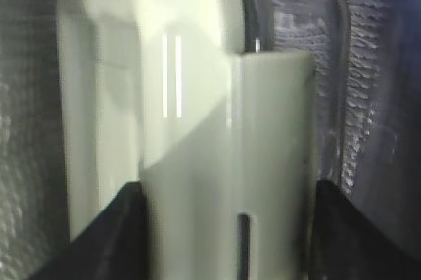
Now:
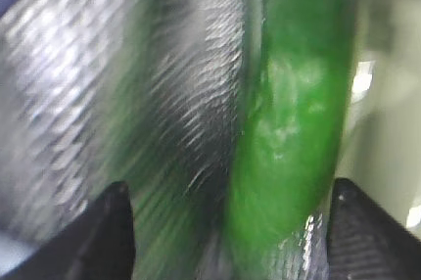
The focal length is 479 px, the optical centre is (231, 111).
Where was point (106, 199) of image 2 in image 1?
on the gripper
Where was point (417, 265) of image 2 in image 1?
on the gripper
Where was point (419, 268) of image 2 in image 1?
on the gripper
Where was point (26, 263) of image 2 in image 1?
on the gripper
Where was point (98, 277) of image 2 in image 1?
on the gripper
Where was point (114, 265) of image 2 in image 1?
on the gripper
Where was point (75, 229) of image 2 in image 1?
on the gripper
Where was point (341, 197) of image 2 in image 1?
on the gripper
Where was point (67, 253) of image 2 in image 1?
on the gripper
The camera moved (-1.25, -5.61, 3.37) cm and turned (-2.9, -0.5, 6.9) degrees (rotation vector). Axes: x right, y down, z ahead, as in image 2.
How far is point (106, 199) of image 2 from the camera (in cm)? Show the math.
Match in image 1: it moves with the camera, so can't triangulate
Estimated depth ≈ 10.5 cm
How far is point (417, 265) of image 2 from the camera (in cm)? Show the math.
Match in image 1: it moves with the camera, so can't triangulate
Estimated depth ≈ 8.1 cm
